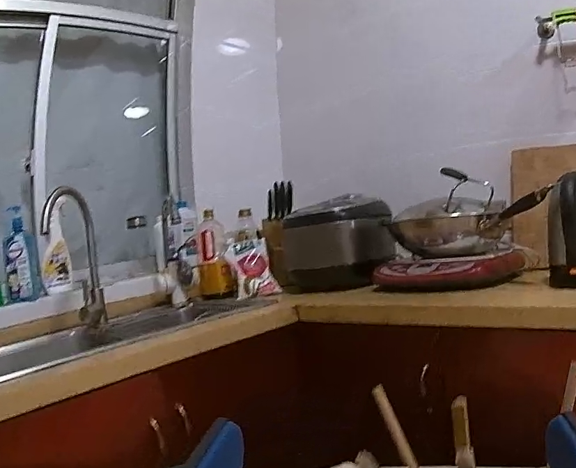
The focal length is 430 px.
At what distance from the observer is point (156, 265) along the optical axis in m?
1.433

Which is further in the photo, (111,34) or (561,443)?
(111,34)

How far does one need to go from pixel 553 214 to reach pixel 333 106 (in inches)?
41.87

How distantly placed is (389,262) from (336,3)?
3.914 ft

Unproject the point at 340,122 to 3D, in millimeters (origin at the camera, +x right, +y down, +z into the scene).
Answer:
(182, -427, 1584)

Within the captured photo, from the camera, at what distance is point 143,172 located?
1542 millimetres

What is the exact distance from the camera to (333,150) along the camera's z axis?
5.292 feet

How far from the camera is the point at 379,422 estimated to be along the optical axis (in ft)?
2.734

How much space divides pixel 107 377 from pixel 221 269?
0.650 meters

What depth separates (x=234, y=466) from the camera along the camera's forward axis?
105 millimetres

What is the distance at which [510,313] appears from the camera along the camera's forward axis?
0.622m

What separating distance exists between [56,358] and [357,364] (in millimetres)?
620

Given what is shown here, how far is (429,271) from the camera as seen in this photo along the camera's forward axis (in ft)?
2.854

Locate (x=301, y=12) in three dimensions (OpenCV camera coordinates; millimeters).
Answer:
(6, -988, 1723)

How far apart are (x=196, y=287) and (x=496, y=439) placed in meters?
0.960

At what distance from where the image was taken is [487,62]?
116.8cm

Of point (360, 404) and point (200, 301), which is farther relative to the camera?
point (200, 301)

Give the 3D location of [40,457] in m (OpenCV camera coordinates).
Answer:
(-0.423, 0.317, 0.532)

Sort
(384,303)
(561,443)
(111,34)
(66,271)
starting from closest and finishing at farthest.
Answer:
1. (561,443)
2. (384,303)
3. (66,271)
4. (111,34)

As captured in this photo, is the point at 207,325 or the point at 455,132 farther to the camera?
the point at 455,132

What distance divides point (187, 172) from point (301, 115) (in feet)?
1.727

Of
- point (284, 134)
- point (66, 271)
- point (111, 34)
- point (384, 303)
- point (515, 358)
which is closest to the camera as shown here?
point (515, 358)

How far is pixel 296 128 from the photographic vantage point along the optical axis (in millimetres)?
1750
